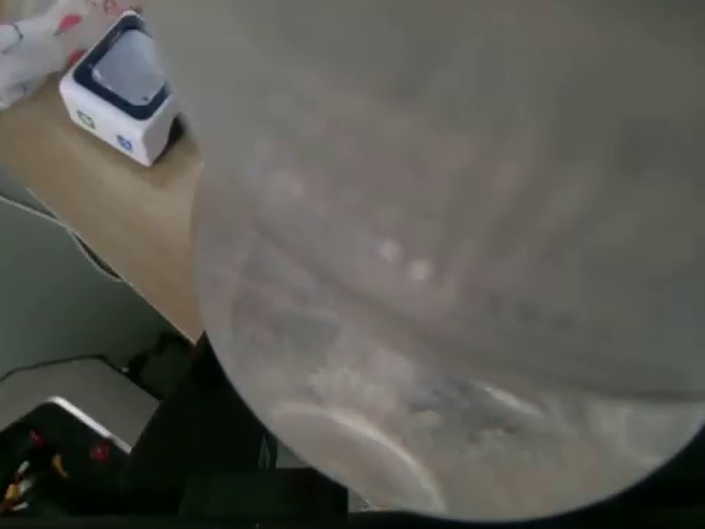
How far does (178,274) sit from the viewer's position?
0.447 metres

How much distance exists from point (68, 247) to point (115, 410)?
0.414 metres

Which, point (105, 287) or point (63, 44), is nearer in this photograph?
point (63, 44)

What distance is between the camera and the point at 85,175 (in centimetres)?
46.4

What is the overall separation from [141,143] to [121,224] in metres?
0.078

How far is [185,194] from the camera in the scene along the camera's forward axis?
0.476m

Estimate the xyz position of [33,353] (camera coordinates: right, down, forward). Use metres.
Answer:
(-0.661, 0.184, 1.001)

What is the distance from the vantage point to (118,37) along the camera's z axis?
1.477 feet

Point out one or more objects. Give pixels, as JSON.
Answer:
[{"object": "water bottle", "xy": [483, 221]}]

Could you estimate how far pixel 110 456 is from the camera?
2.974 ft

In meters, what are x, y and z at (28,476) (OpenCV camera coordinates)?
(-0.596, 0.391, 0.890)

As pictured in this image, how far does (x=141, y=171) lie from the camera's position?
47.7 centimetres

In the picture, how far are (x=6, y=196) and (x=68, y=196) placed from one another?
2.804 ft

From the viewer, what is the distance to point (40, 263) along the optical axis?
107.1 cm

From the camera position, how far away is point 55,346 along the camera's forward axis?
1.012m

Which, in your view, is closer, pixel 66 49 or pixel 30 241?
pixel 66 49
